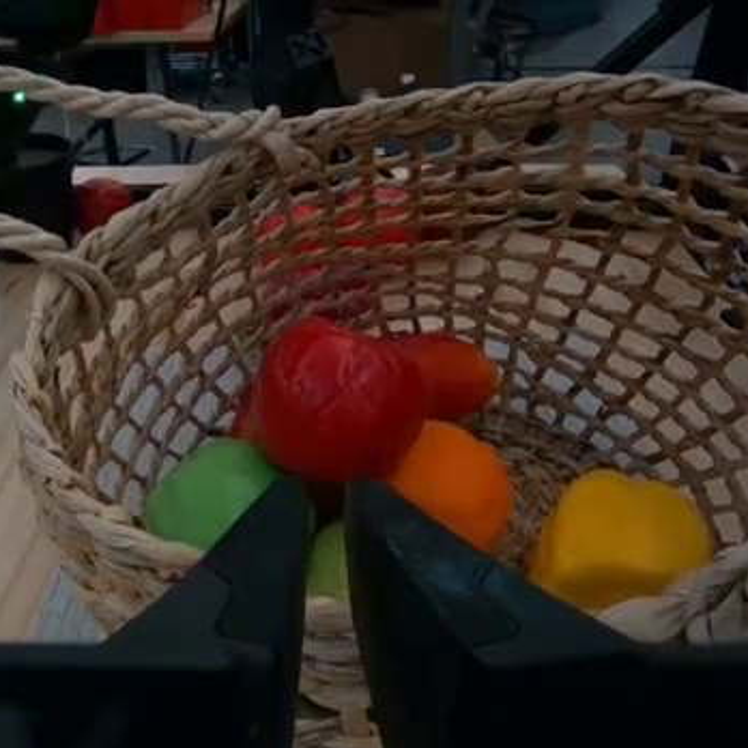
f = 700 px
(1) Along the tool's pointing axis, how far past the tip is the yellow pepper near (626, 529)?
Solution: 16.0 cm
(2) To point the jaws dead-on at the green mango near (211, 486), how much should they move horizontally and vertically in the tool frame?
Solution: left by 3.8 cm / down by 9.0 cm
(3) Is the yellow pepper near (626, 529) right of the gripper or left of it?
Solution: right
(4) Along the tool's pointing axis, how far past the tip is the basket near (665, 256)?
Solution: 21.8 cm
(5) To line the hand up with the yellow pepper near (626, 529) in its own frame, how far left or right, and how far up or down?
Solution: right by 13.9 cm / down by 9.8 cm
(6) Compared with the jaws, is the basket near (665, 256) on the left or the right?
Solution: right
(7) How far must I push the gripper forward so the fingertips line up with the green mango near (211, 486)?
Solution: 18.5 cm
